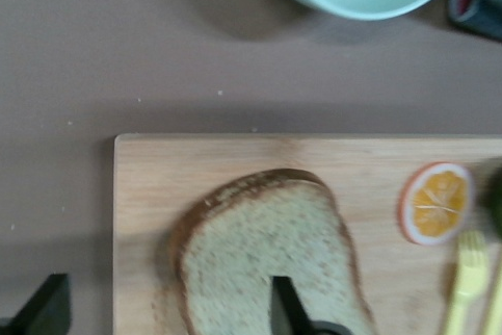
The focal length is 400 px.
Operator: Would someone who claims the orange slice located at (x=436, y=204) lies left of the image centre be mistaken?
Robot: Yes
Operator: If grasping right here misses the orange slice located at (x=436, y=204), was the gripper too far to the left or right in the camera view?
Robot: Left
